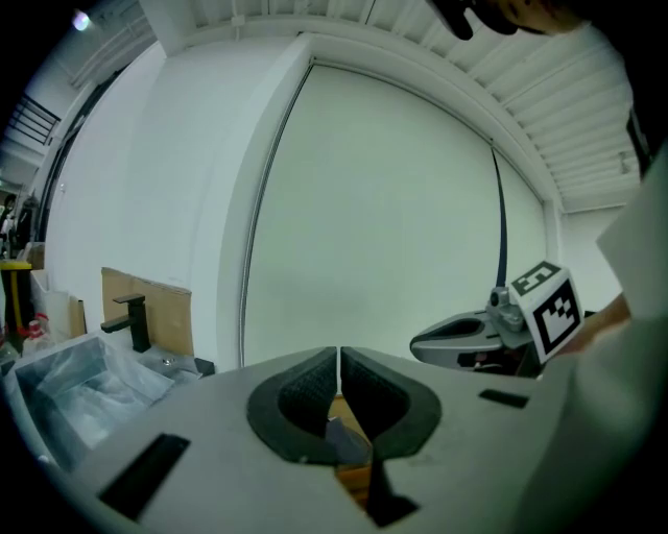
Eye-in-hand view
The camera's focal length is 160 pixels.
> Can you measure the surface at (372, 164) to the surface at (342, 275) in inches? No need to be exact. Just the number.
22
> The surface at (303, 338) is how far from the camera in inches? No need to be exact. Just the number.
24
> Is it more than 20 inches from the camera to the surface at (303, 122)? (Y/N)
Y
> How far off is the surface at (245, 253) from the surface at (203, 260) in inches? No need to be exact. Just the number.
7
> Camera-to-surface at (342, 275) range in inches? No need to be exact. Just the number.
26
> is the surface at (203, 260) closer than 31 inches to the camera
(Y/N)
Y
